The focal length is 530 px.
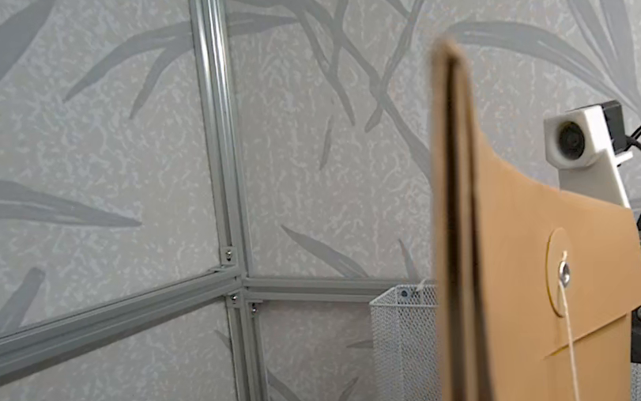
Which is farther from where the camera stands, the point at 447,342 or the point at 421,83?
the point at 421,83

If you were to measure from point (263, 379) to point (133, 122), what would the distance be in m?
0.407

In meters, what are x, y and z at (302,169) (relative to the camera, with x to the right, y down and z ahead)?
(-0.018, -0.040, 0.855)

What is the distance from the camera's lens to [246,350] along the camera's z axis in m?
0.905

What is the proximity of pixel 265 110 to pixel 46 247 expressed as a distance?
1.088 feet

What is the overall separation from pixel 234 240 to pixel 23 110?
1.007 feet

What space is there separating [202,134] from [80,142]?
19.2cm

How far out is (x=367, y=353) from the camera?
82.9 centimetres

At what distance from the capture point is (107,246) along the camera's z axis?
74.8 centimetres

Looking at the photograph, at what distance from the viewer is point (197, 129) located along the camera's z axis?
87.9 cm

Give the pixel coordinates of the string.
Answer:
[577, 399]

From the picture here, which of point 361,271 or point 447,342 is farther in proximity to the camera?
point 361,271

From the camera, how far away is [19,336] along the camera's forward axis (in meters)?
0.612

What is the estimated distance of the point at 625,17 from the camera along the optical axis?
24.15 inches

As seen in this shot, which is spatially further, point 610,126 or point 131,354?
point 131,354

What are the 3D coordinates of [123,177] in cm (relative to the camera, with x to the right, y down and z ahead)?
(-22.6, -2.0, 77.4)

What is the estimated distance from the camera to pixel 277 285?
870 millimetres

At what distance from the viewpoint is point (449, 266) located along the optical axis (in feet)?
0.231
